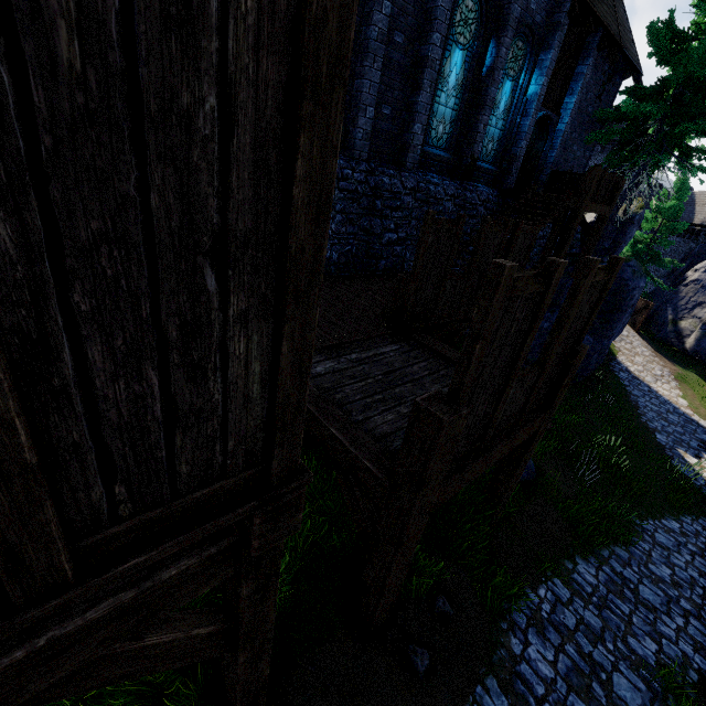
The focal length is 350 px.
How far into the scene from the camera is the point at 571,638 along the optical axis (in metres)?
5.65

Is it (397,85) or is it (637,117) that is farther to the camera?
(637,117)

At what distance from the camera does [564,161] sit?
16.7m

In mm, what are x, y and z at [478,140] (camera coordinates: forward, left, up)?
(11586, -4109, 6970)

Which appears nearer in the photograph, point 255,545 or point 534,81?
point 255,545

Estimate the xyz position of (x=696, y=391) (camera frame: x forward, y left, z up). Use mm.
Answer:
(19562, -19043, -2109)

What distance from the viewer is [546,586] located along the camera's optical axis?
6363 mm

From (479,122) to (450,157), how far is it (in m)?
1.34

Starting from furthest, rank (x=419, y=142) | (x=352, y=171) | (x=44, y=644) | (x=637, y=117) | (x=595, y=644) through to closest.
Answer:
(x=637, y=117) > (x=419, y=142) > (x=352, y=171) > (x=595, y=644) > (x=44, y=644)

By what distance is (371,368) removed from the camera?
5570 mm

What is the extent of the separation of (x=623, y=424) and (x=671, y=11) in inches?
660

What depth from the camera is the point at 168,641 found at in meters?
2.06

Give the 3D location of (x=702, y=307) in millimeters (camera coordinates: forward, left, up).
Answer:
(25500, -25221, 3307)

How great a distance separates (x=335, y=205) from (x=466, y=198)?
5754 millimetres

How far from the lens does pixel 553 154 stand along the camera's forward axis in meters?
15.1

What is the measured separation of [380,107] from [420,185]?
241cm

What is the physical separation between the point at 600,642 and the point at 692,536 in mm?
6606

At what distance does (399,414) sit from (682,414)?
1971 cm

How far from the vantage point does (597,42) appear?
1340 centimetres

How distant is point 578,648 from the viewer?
18.2 feet

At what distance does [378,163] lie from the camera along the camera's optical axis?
384 inches

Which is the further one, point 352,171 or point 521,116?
point 521,116

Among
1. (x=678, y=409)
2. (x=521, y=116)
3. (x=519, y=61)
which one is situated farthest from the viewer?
(x=678, y=409)
